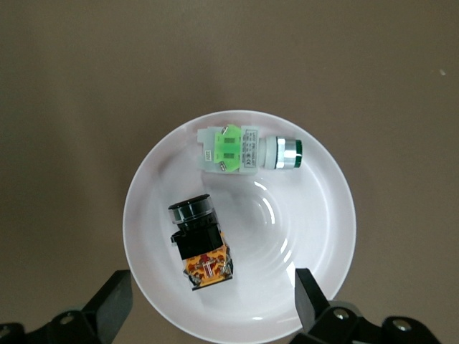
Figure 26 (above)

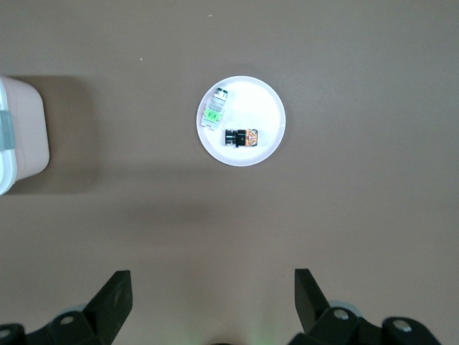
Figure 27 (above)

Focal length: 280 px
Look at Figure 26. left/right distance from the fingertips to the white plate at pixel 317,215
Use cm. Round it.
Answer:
8 centimetres to the right
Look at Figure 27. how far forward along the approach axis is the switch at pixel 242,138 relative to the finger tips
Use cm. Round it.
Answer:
about 43 centimetres
